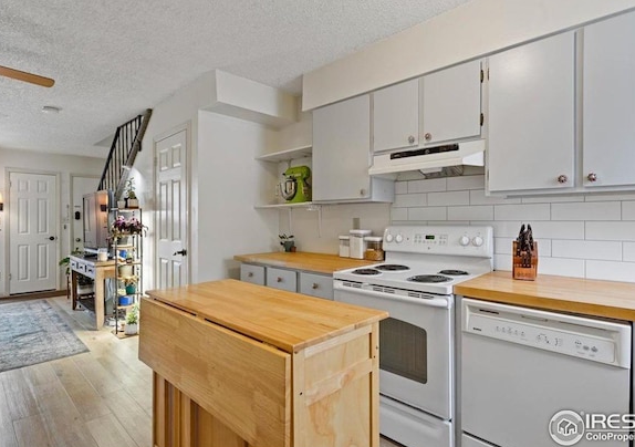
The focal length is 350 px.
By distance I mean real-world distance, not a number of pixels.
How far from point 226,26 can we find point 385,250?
73.6 inches

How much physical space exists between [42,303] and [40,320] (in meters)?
1.18

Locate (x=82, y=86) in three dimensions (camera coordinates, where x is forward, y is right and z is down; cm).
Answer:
(344, -220, -128)

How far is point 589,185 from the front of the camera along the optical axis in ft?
5.39

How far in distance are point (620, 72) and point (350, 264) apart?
1.80 meters

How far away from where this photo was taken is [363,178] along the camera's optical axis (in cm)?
259

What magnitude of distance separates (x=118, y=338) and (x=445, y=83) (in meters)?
3.91

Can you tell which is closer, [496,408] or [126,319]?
[496,408]

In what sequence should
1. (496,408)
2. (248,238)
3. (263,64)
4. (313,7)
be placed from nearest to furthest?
(496,408), (313,7), (263,64), (248,238)

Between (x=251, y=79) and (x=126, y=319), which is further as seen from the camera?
(x=126, y=319)

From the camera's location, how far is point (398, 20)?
2.25 metres

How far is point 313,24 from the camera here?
7.61 feet

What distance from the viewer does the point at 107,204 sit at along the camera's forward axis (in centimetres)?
465

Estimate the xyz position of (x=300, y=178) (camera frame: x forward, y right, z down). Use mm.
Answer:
(3275, -153, -410)

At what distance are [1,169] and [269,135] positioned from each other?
5.26 m

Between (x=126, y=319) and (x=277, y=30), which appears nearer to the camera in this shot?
(x=277, y=30)

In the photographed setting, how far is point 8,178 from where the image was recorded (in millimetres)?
6121

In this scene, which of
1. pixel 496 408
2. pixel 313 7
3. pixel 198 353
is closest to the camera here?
pixel 198 353

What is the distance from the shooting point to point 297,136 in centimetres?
352

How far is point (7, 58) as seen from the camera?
2.84m

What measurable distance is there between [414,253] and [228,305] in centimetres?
155

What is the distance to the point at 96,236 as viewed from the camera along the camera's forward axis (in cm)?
488

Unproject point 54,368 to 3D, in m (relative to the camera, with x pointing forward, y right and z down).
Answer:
(3.03, -2.19, 1.22)
